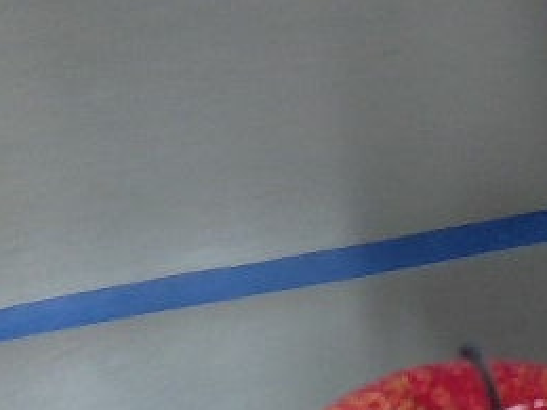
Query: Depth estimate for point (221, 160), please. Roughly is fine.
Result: About 30 centimetres
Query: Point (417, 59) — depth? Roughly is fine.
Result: About 29 centimetres
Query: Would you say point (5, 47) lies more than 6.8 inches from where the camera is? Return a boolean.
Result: True
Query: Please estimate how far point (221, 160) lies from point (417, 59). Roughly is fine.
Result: About 7 centimetres
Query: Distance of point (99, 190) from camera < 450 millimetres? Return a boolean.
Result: True
